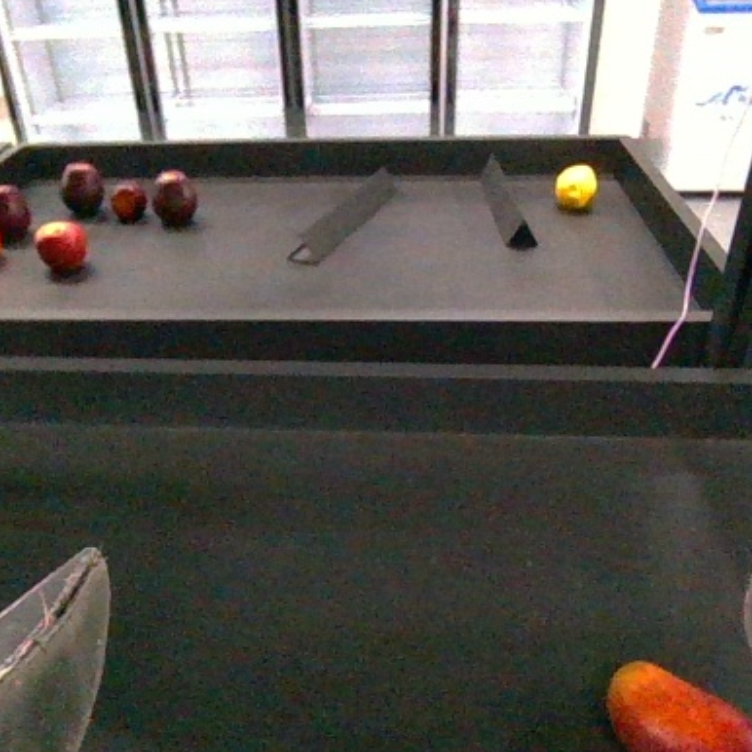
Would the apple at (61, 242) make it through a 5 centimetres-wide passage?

Nope

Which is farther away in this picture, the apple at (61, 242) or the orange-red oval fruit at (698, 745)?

The apple

